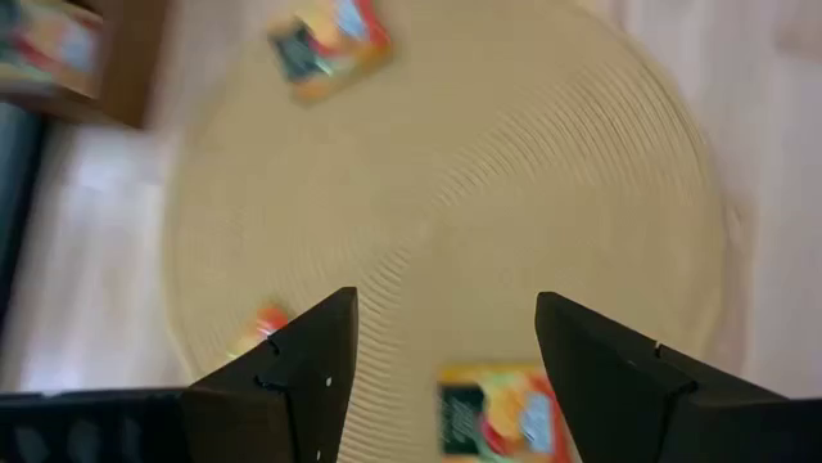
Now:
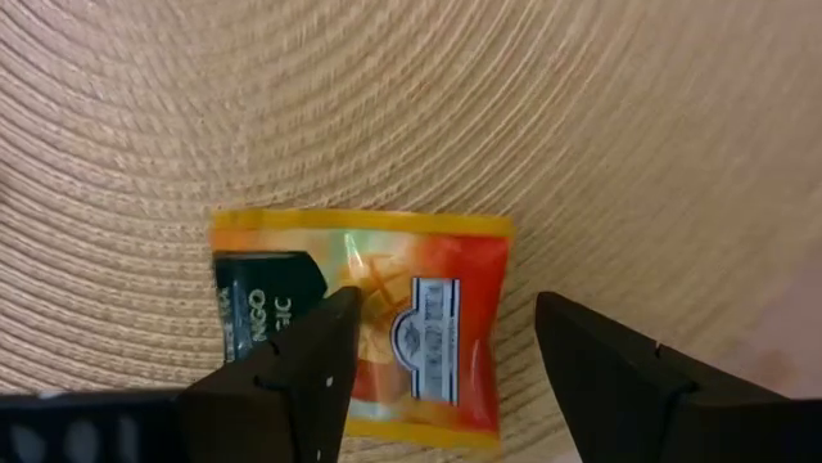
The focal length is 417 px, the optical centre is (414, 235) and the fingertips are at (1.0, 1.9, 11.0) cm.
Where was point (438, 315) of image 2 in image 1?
[541, 410]
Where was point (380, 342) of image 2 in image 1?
[512, 425]
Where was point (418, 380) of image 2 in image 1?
[533, 443]
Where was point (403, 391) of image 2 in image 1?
[529, 450]
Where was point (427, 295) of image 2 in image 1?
[535, 400]
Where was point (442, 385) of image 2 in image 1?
[546, 445]
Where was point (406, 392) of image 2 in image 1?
[530, 450]
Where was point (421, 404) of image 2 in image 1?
[538, 457]
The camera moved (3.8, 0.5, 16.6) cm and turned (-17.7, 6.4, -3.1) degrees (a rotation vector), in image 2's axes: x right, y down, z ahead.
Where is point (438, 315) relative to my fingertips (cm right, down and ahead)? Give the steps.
Same point in image 1: (541, 410)
Lens distortion: small
Corrected for the turn = (541, 410) rotated by (17.7, -6.4, 3.1) degrees = (478, 274)
Shift in y = 274 − 315 = -41 px
Pixels from centre = 274 − 235 = 39 px
Depth = (focal length × move down − pixels from centre × move ahead) ÷ shift = (417 × 0.5 − 39 × 16.6) ÷ (-41) = (208.5 − 647.4) ÷ (-41) = -438.9 ÷ (-41) = 10.7 cm
Right of the camera = (x − centre x) × depth ÷ focal length = (438 − 414) × 10.7 ÷ 417 = 0.6 cm
Down from the camera = (y − centre y) × depth ÷ focal length = (315 − 235) × 10.7 ÷ 417 = 2.1 cm
Offset = (right, down, depth) − fingertips = (0.6, 2.1, 10.7) − (1.0, 1.9, 11.0) = (-0.4, 0.2, -0.3) cm
Between the fingers? yes
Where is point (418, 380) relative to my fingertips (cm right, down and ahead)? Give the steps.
Same point in image 1: (533, 443)
Lens distortion: small
Corrected for the turn = (533, 443) rotated by (17.7, -6.4, 3.1) degrees = (468, 301)
Shift in y = 301 − 380 = -79 px
Pixels from centre = 301 − 235 = 66 px
Depth = (focal length × move down − pixels from centre × move ahead) ÷ shift = (417 × 0.5 − 66 × 16.6) ÷ (-79) = (208.5 − 1095.6) ÷ (-79) = -887.1 ÷ (-79) = 11.2 cm
Right of the camera = (x − centre x) × depth ÷ focal length = (418 − 414) × 11.2 ÷ 417 = 0.1 cm
Down from the camera = (y − centre y) × depth ÷ focal length = (380 − 235) × 11.2 ÷ 417 = 3.9 cm
Offset = (right, down, depth) − fingertips = (0.1, 3.9, 11.2) − (1.0, 1.9, 11.0) = (-0.9, 2.0, 0.2) cm
Between the fingers? no
